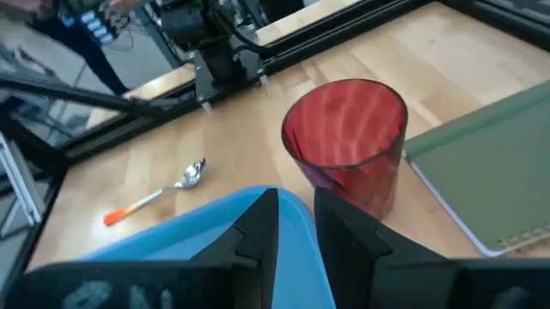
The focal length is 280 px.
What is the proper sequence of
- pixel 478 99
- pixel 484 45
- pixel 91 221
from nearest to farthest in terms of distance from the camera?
pixel 478 99
pixel 484 45
pixel 91 221

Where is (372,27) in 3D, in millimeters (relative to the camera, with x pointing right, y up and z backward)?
(166, 218, -471)

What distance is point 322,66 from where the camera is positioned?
1.489 ft

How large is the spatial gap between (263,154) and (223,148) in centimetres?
7.1

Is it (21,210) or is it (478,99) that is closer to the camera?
(478,99)

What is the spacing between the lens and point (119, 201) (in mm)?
415

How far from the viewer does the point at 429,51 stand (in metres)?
0.385

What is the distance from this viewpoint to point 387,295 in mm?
56

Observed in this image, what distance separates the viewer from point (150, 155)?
0.463 metres

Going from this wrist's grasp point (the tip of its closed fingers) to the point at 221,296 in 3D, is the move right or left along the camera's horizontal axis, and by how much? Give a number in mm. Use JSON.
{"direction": "left", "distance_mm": 17}

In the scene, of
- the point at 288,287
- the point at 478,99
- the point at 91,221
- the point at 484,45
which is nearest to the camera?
the point at 288,287

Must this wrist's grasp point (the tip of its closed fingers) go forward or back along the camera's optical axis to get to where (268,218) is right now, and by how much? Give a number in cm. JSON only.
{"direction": "back", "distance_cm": 3.3}

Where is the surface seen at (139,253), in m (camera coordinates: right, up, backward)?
(-0.160, -0.117, -0.328)

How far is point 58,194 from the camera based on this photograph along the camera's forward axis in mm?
486

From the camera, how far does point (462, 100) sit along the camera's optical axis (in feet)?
1.023

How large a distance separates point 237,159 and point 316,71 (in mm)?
197

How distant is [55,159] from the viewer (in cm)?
49.7

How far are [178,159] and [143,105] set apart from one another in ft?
0.445

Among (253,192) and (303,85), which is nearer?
(253,192)

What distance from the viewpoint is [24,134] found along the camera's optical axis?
453 mm

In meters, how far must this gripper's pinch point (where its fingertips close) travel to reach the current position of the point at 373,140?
0.155

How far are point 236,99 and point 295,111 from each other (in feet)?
0.888

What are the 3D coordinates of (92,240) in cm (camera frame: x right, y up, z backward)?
(-25.1, -11.8, -37.9)

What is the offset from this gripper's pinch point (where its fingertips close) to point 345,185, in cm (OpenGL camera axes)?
(4.0, -0.4, -9.0)

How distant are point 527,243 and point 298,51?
15.55 inches

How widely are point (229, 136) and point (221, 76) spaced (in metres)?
0.119

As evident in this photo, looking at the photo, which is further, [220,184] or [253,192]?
[220,184]
